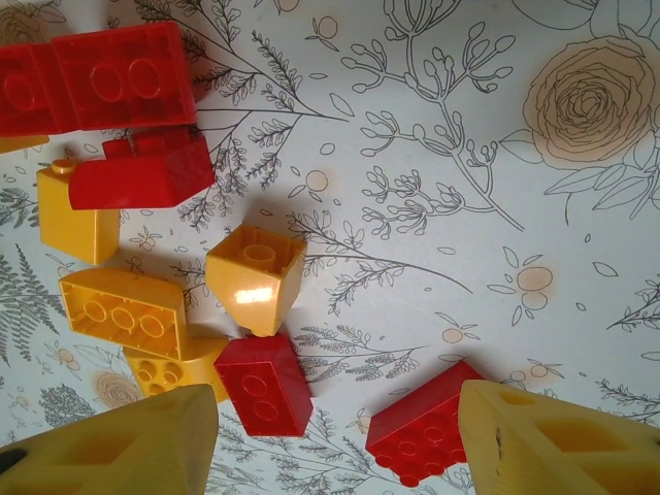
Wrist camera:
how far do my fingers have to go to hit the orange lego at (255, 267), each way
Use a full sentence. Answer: 3.0 cm left, 0.0 cm up and 6.6 cm forward to get there.
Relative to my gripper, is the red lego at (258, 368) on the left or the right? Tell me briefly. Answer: The red lego at (258, 368)? left.
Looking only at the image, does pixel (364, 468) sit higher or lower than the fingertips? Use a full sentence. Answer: In the image, pixel (364, 468) appears lower than the fingertips.
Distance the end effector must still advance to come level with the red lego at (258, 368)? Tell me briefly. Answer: 7.5 cm.
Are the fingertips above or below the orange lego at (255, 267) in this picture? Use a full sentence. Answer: The fingertips appear below the orange lego at (255, 267) in the picture.
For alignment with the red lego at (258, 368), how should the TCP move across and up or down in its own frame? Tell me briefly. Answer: Go 3.5 cm left and 5.7 cm down.
